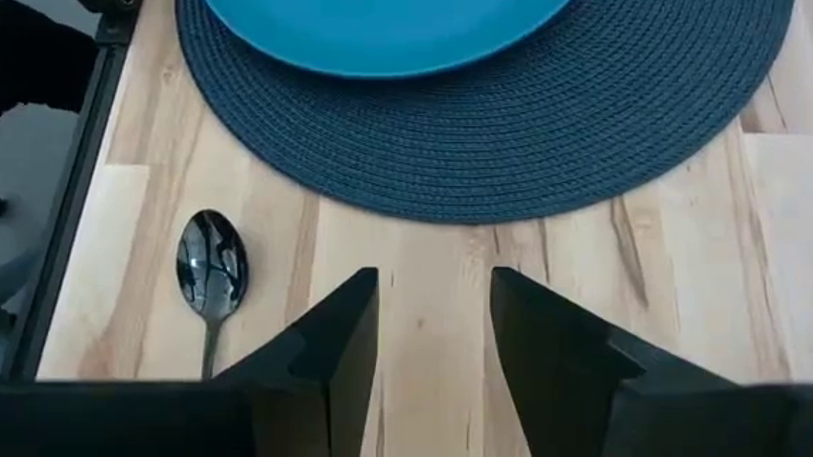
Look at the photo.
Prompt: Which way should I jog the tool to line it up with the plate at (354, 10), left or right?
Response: Left.

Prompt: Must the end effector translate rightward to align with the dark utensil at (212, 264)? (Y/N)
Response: N.

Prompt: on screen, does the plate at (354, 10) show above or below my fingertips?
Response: Above.

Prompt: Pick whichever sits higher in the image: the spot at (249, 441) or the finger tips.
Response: The finger tips.

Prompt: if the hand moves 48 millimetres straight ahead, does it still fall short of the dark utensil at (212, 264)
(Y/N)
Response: Y.

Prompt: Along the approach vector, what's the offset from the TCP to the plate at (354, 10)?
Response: Around 21.4 centimetres.

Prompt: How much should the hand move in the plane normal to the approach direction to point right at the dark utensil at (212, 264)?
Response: 9.7 centimetres to the left, 5.2 centimetres down.

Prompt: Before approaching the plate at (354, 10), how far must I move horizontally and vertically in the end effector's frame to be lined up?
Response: 3.2 centimetres to the left, 6.9 centimetres up.

